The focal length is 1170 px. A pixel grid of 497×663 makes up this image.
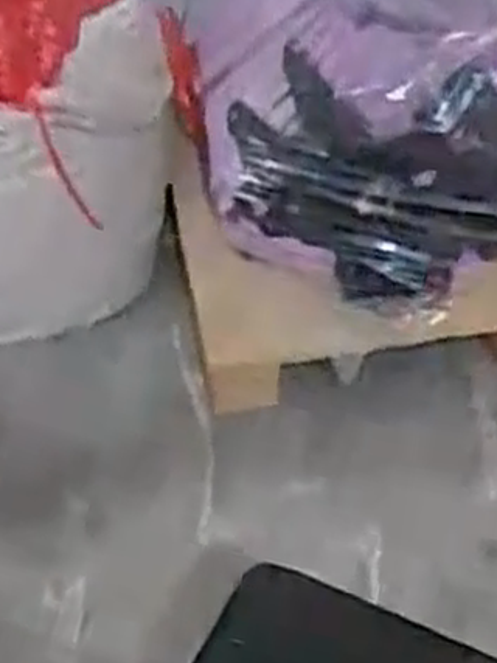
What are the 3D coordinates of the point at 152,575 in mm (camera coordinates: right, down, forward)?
(-129, 329, 1552)

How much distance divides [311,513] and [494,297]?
37.0 centimetres

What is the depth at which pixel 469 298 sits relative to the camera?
1.538 metres

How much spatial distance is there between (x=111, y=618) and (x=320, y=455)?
357mm

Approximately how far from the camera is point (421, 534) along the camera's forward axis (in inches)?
59.07

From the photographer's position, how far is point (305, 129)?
56.99 inches

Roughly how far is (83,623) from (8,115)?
0.664 metres

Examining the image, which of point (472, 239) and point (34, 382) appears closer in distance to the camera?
point (472, 239)

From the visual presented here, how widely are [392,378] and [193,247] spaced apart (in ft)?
1.053

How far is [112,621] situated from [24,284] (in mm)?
477

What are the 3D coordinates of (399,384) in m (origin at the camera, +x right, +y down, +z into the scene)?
(0.201, 0.071, 1.563)

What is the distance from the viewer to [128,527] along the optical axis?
1.579m

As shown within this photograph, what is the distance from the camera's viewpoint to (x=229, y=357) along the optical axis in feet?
5.263

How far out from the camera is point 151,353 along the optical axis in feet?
5.343

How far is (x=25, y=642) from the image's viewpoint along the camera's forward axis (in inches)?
59.87

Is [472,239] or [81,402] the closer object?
[472,239]

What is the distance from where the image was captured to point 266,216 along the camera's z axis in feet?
5.084

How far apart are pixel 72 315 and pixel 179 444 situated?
0.774ft

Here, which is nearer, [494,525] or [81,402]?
[494,525]

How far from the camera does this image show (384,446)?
5.084 ft

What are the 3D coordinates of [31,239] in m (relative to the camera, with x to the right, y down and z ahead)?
(-0.291, -0.121, 1.585)
